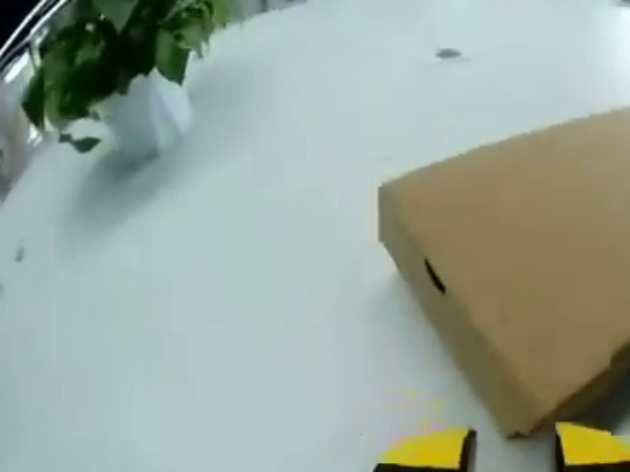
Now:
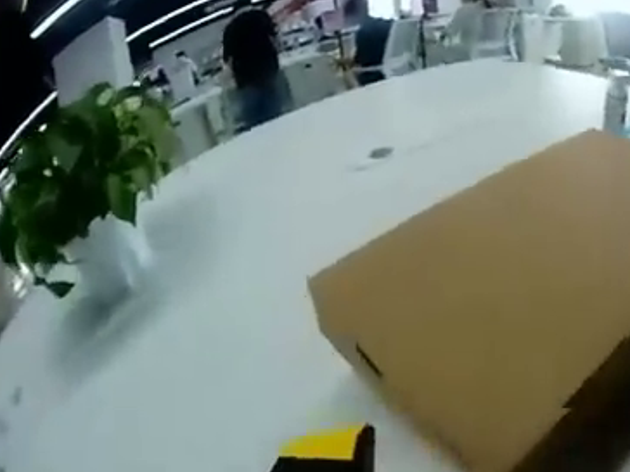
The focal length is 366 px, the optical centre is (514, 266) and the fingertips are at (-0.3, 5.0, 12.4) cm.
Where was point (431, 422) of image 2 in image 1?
[494, 351]
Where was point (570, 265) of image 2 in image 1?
[627, 241]
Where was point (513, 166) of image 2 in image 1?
[589, 120]
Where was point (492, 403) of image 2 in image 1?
[542, 352]
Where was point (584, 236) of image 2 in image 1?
out of view
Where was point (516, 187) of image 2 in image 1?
[590, 144]
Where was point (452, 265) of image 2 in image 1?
[525, 209]
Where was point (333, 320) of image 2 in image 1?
[401, 231]
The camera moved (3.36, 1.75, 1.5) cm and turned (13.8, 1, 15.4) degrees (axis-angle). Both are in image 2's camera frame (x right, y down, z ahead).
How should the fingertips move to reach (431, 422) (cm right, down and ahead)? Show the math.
Match in image 1: (494, 351)
Lens distortion: noticeable, but triangulation still works here
With the camera's turn undone = (494, 351) rotated by (-13.8, -1, -15.4) degrees = (524, 454)
Disparity in x = 524 − 431 = 93 px
Pixels from centre = 524 − 514 = 10 px
Depth = (focal length × move right − pixels from centre × move ahead) ÷ disparity = (366 × 3.36 − 10 × 1.5) ÷ 93 = (1229.76 − 15) ÷ 93 = 1214.76 ÷ 93 = 13.1 cm
Right of the camera ≈ -3.2 cm
Down from the camera ≈ 6.1 cm
From the fingertips = (right, down, depth) − fingertips = (-3.2, 6.1, 13.1) − (-0.3, 5.0, 12.4) = (-2.9, 1.1, 0.7) cm
Between the fingers? maybe
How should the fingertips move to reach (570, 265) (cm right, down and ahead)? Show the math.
Match in image 1: (627, 241)
Lens distortion: small
With the camera's turn undone = (627, 241) rotated by (-13.8, -1, -15.4) degrees = (622, 300)
Disparity in x = 622 − 570 = 52 px
Pixels from centre = 622 − 514 = 108 px
Depth = (focal length × move right − pixels from centre × move ahead) ÷ disparity = (366 × 3.36 − 108 × 1.5) ÷ 52 = (1229.76 − 162) ÷ 52 = 1067.76 ÷ 52 = 20.5 cm
Right of the camera = (x − centre x) × depth ÷ focal length = (570 − 514) × 20.5 ÷ 366 = 3.1 cm
Down from the camera = (y − centre y) × depth ÷ focal length = (265 − 266) × 20.5 ÷ 366 = -0.1 cm
From the fingertips = (right, down, depth) − fingertips = (3.1, -0.1, 20.5) − (-0.3, 5.0, 12.4) = (3.4, -5.1, 8.1) cm
Between the fingers? no
